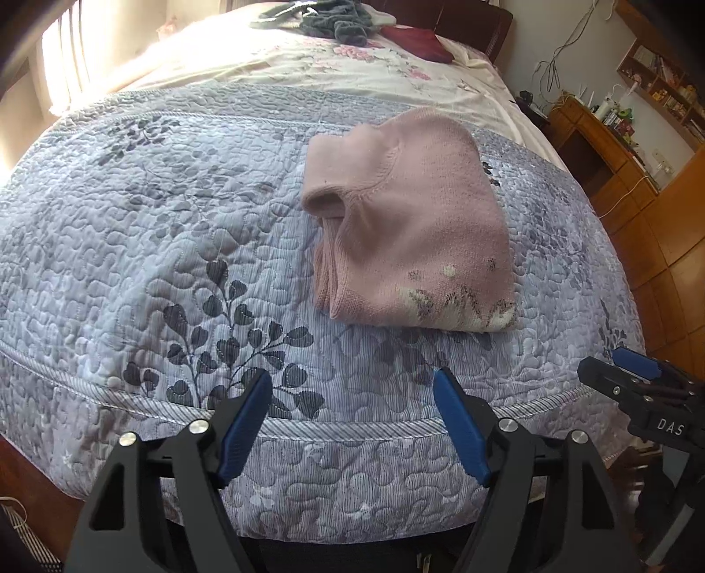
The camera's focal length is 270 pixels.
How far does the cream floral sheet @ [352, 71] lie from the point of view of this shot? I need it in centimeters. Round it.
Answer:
59 centimeters
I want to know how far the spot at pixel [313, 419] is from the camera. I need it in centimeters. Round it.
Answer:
21 centimeters
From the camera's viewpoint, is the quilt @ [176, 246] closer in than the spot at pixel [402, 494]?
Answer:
nope
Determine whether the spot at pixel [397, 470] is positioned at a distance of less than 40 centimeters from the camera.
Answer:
yep
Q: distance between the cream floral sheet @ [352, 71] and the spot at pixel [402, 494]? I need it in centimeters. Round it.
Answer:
95 centimeters
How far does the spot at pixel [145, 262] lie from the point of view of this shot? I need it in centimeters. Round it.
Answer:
22 centimeters
